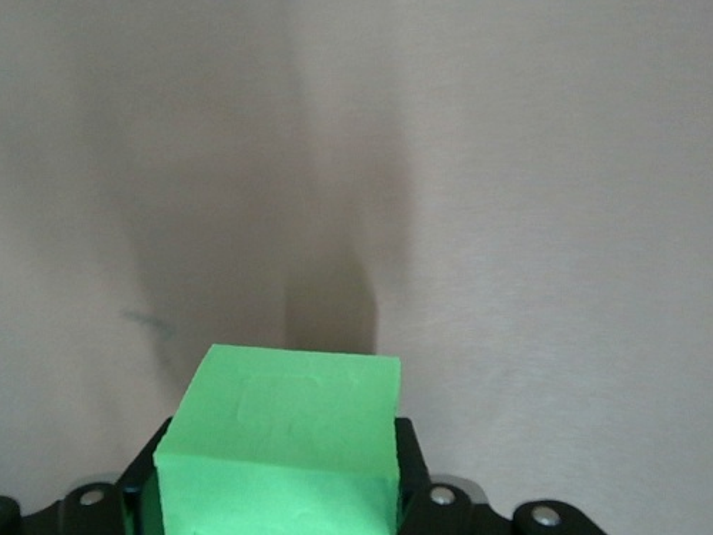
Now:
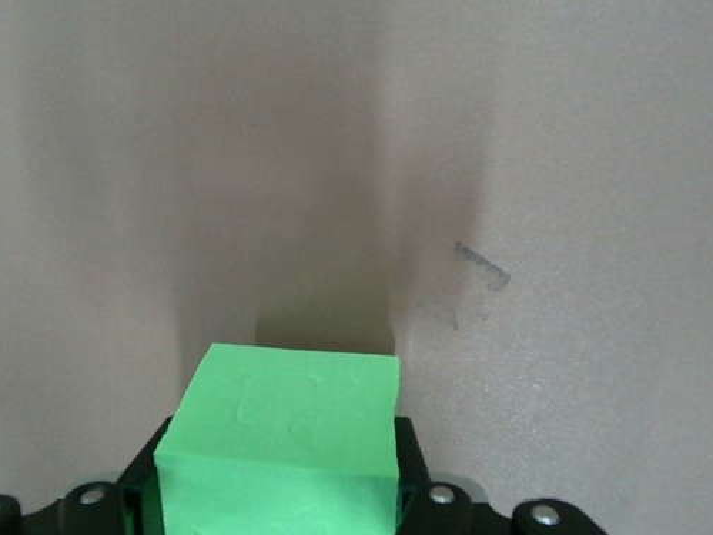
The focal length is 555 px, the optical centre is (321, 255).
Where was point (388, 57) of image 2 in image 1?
[12, 177]
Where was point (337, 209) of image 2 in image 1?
[19, 304]
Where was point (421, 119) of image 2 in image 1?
[55, 219]
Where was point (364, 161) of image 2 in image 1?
[25, 262]
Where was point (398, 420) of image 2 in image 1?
on the gripper
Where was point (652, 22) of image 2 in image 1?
[196, 106]
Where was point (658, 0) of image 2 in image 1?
[193, 89]
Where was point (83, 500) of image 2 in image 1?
on the gripper
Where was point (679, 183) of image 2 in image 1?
[266, 225]
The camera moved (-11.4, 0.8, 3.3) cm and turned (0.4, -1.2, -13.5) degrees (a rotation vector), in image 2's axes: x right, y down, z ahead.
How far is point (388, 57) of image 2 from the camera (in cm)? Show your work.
Same point in image 1: (12, 177)
Lens distortion: small
With the camera's turn undone = (12, 177) rotated by (-0.4, 1.2, 13.5) degrees = (53, 114)
Parallax in x = 53 - 388 = -335 px
Pixels from centre = 53 - 321 = -268 px
Depth = (focal length * move right - pixels from centre * move ahead) / parallax = (555 * (-11.4) - (-268) * 3.3) / (-335) = (-6327 - (-884.4)) / (-335) = -5442.6 / (-335) = 16.2 cm
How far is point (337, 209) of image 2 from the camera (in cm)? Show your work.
Same point in image 1: (19, 304)
Lens distortion: small
With the camera's turn undone = (19, 304) rotated by (-0.4, 1.2, 13.5) degrees = (30, 238)
Parallax in x = 30 - 337 = -307 px
Pixels from centre = 30 - 321 = -291 px
Depth = (focal length * move right - pixels from centre * move ahead) / parallax = (555 * (-11.4) - (-291) * 3.3) / (-307) = (-6327 - (-960.3)) / (-307) = -5366.7 / (-307) = 17.5 cm
